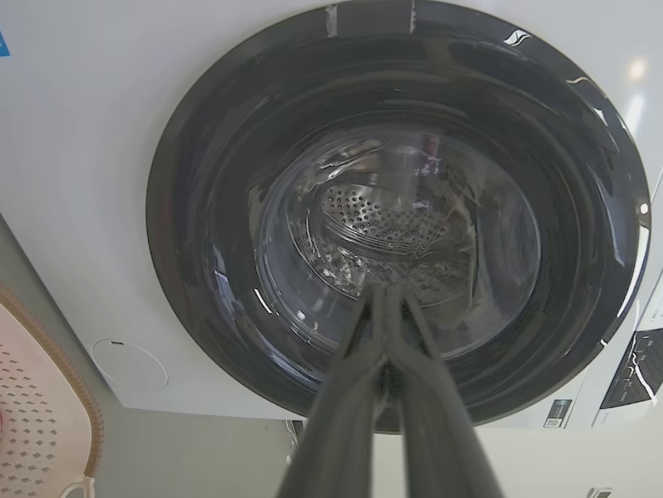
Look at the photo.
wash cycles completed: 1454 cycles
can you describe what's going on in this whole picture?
a gripper is reaching toward the round, dark-rimmed door of a white front-loading washing machine. through the clear glass you can see a shiny metal drum with holes in it. a pale pinkish basket with small holes sits at the lower left.
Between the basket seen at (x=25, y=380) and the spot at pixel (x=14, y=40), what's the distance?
~29.2cm.
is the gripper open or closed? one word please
closed
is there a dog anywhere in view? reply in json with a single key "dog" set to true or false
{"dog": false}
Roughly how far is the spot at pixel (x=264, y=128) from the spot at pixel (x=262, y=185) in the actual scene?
~6.1cm.
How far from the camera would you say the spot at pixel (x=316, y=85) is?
~30.7cm.
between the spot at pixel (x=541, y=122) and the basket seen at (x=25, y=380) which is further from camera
The basket seen at (x=25, y=380).
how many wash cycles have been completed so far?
1454 cycles
